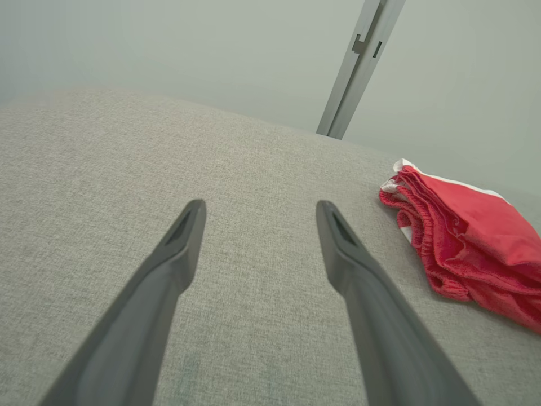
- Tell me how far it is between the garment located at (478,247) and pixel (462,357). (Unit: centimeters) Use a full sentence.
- The vector from the garment located at (478,247) to pixel (462,357) has a length of 7.8 cm.
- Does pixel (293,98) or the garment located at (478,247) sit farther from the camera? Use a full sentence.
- Checking pixel (293,98) against the garment located at (478,247), the farther from the camera turns out to be pixel (293,98).
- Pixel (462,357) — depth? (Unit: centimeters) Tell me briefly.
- The range from the camera to pixel (462,357) is 19.7 cm.
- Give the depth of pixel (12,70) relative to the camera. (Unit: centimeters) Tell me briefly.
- The distance from the camera to pixel (12,70) is 65.1 cm.
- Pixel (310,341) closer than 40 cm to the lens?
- yes
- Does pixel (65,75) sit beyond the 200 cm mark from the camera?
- no
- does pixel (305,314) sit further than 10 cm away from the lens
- yes
